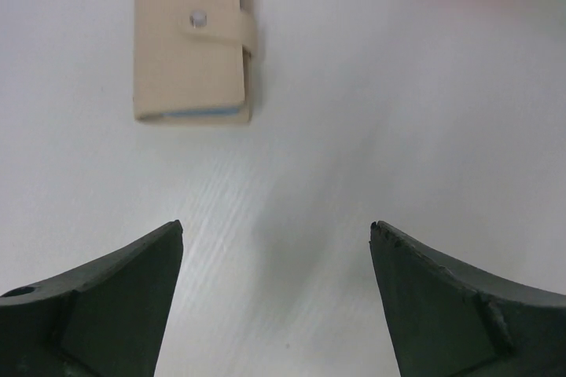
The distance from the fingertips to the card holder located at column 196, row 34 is 12.5 centimetres.
